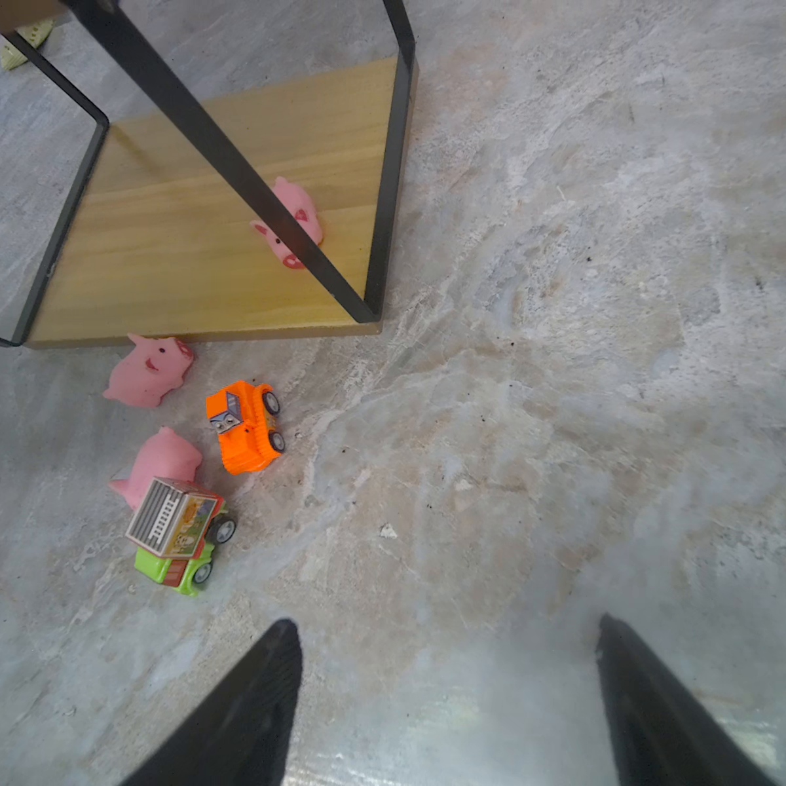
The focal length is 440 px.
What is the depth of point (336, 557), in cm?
21.9
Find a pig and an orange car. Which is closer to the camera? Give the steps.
Pig: at (152, 369), depth: about 26.2 cm
Orange car: at (243, 407), depth: about 23.5 cm
Comparison: 23.5 < 26.2
Answer: orange car
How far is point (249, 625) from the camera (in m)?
0.220
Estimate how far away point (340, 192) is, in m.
0.281
